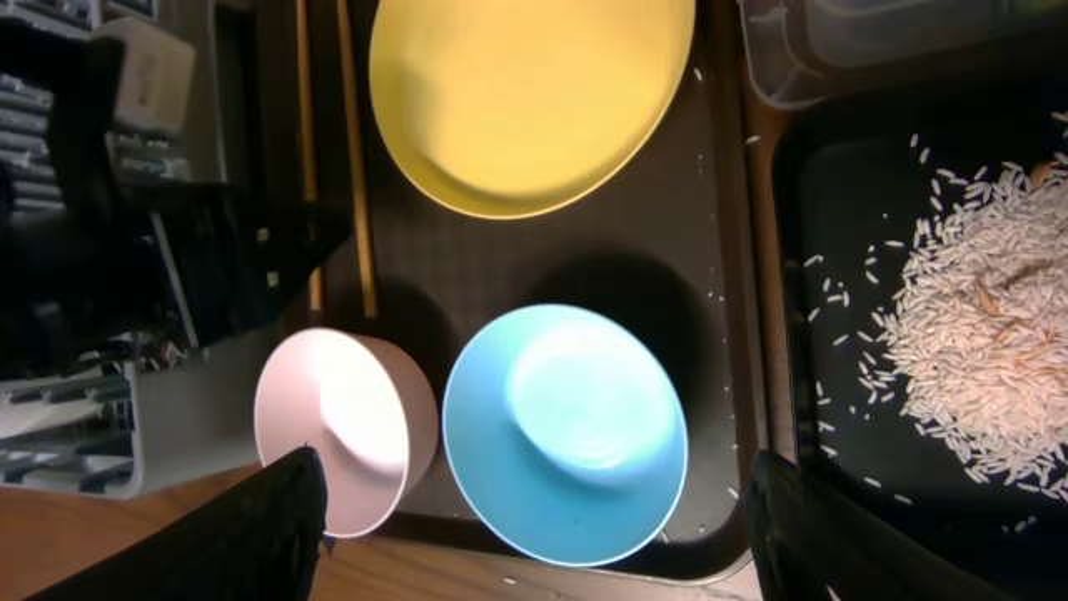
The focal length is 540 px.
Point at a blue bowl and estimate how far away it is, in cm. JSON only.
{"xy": [561, 419], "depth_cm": 28.5}
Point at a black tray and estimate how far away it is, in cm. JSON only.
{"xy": [851, 174], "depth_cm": 23.4}
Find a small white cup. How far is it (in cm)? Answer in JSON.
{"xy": [342, 391], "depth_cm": 35.0}
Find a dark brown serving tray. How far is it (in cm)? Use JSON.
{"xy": [639, 256], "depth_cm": 27.4}
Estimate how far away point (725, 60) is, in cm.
25.2
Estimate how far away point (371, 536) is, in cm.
36.1
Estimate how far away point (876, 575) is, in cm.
6.3
